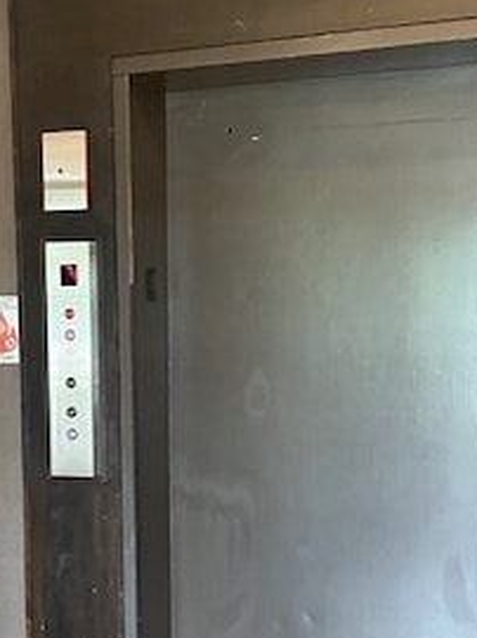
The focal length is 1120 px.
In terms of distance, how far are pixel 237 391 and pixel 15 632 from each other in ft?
3.32

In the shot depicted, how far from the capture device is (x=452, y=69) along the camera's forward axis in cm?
328

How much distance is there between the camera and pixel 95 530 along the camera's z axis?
3.26m

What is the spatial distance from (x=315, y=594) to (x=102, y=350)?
0.99 m

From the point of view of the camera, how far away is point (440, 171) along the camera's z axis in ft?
10.9

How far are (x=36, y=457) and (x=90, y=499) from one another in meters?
0.21

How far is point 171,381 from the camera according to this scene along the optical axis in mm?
3560

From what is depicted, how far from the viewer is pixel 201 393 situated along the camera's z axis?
3530mm

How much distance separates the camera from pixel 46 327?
330 cm

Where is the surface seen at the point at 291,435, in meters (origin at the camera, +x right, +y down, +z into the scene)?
(0.16, 0.36, 3.45)

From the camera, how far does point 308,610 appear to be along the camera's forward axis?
135 inches

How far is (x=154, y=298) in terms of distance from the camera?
344cm

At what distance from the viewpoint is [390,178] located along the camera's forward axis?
11.0 feet

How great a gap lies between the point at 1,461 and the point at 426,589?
133 cm

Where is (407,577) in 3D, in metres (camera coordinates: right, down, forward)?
(0.50, 0.77, 3.33)

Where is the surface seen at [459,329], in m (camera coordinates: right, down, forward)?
(0.63, 0.03, 3.30)

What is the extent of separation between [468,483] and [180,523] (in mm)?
903

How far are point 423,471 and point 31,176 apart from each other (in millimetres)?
1444
